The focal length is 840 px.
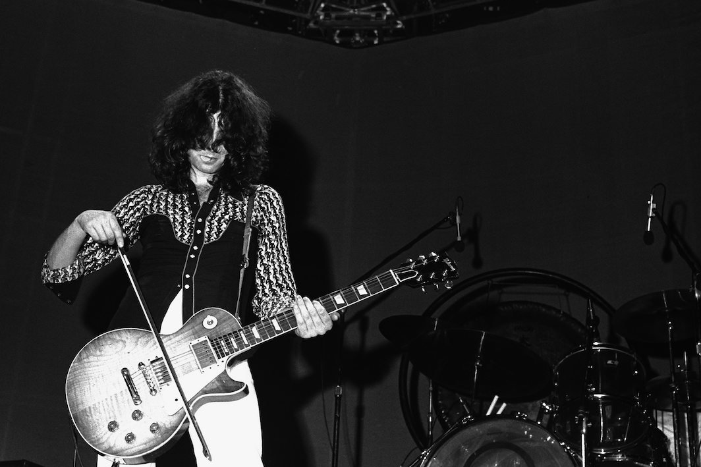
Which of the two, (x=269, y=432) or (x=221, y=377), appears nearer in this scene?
(x=221, y=377)

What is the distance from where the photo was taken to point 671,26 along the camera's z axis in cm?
512

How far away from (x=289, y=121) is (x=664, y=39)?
236 centimetres

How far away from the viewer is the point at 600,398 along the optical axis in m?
3.87

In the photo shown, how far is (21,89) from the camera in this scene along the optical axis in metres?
4.75

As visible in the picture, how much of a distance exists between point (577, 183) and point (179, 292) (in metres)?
3.03

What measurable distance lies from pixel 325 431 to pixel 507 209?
5.67ft

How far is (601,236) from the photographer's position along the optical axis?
4.89 meters

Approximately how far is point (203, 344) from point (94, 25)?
310 centimetres

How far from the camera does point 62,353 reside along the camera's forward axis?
4.42 m

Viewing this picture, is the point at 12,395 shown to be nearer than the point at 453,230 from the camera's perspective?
Yes

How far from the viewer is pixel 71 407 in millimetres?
2551

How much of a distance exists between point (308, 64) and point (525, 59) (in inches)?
55.3

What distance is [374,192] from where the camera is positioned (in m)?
5.34

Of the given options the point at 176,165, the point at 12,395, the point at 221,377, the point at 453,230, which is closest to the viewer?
the point at 221,377

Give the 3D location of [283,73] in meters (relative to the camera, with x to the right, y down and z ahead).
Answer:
(-0.43, -1.04, 5.43)

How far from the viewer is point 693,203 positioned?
4.74m

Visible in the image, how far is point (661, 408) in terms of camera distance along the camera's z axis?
4052mm

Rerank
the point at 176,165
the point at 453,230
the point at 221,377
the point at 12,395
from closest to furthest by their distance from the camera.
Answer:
the point at 221,377 → the point at 176,165 → the point at 12,395 → the point at 453,230

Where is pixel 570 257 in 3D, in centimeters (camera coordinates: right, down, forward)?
(129, 14, 493)

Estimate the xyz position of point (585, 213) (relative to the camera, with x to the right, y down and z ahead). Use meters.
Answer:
(1.39, -0.12, 4.98)

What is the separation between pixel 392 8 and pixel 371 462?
2.82m
